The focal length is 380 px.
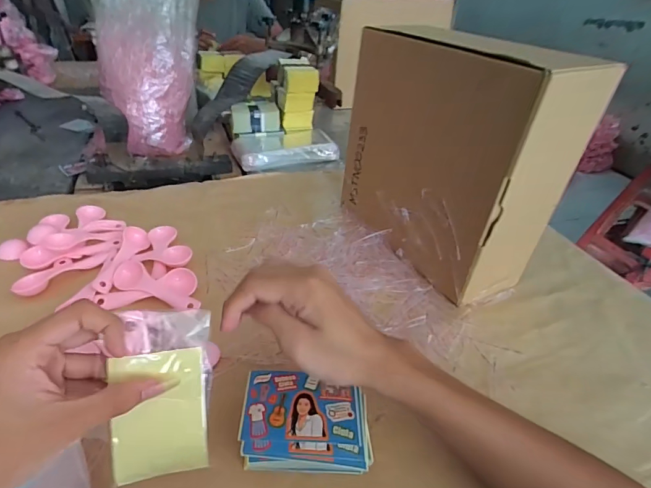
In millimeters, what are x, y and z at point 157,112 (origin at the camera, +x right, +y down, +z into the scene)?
(-299, -234, 656)

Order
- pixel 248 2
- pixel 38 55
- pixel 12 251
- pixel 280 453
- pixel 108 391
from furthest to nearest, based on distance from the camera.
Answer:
pixel 248 2, pixel 38 55, pixel 12 251, pixel 280 453, pixel 108 391

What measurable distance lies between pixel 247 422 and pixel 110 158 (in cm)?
52.0

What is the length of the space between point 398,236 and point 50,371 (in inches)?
15.54

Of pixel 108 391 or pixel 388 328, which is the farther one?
pixel 388 328

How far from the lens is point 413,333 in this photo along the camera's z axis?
15.90 inches

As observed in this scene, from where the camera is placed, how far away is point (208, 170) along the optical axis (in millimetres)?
660

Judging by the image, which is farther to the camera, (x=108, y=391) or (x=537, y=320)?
(x=537, y=320)

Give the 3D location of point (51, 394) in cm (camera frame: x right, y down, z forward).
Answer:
(-16.1, 8.8, 21.2)

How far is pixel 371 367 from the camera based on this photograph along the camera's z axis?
27.1 centimetres

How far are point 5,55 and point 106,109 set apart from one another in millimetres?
319

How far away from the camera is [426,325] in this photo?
1.359 feet

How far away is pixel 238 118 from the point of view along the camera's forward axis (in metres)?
0.745

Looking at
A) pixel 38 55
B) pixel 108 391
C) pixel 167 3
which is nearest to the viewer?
pixel 108 391

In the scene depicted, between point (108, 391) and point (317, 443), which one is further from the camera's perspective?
point (317, 443)

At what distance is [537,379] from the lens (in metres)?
0.384

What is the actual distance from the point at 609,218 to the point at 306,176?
1.713 m

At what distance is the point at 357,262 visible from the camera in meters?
0.489

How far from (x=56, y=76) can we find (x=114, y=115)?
2.203ft

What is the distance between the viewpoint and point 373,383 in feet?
0.892

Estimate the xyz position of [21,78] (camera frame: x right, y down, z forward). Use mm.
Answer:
(-562, -306, 663)

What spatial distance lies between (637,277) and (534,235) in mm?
1658

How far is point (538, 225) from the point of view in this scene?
437mm
